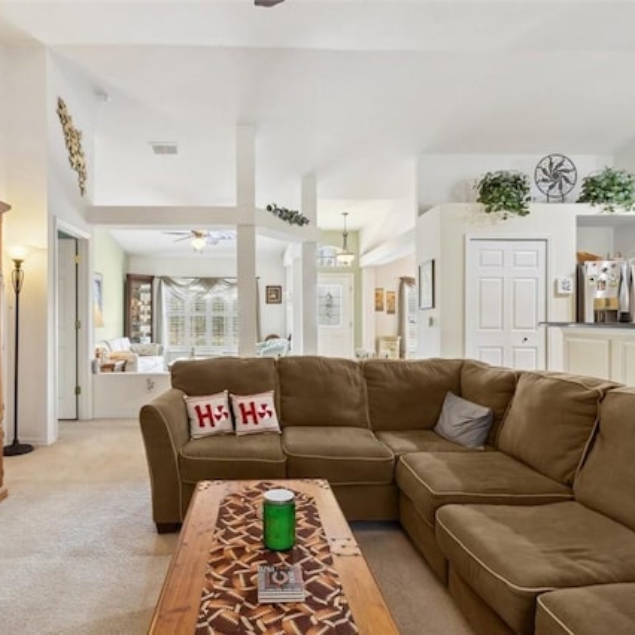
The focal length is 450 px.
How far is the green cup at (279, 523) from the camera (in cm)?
145.4
